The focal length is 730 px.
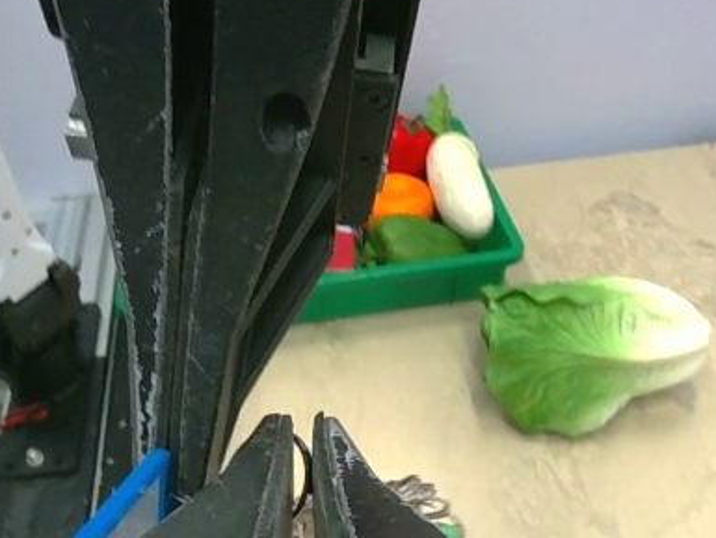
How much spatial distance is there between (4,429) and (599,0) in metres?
0.71

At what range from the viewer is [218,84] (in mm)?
121

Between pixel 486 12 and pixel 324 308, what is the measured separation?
13.92 inches

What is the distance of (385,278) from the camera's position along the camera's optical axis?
660mm

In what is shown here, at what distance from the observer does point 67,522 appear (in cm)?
54.1

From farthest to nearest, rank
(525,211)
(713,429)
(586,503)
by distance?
(525,211)
(713,429)
(586,503)

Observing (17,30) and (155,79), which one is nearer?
(155,79)

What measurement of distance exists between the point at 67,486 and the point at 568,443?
0.41m

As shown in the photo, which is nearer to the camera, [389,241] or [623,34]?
[389,241]

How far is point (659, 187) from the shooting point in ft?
2.75

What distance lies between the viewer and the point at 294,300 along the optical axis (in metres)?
0.17

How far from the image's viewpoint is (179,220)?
0.13 meters

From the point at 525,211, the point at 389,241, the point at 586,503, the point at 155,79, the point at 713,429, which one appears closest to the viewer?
the point at 155,79

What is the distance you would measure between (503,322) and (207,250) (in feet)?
1.56

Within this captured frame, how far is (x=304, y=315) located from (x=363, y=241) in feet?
0.33

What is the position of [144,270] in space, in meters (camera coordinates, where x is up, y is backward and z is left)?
(0.000, -0.128, 0.038)

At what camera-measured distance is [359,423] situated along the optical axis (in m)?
0.61

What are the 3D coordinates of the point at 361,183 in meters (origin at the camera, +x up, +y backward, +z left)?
(0.020, -0.174, -0.001)

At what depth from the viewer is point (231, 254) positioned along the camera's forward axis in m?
0.13

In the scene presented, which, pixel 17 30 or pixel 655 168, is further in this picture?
pixel 655 168

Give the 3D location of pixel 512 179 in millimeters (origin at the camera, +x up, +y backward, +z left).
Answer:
(100, -859, -174)

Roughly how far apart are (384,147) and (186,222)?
0.177 feet

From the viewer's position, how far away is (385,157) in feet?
0.55
